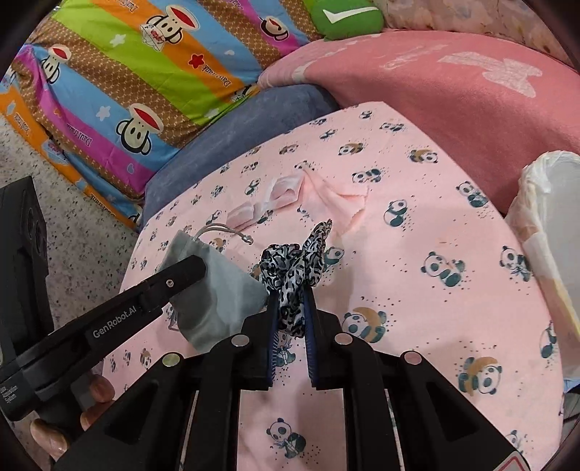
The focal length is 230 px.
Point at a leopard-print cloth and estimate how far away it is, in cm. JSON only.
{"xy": [286, 265], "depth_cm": 12.1}
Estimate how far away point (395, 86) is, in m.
0.327
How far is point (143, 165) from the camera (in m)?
0.746
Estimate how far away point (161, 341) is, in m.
0.247
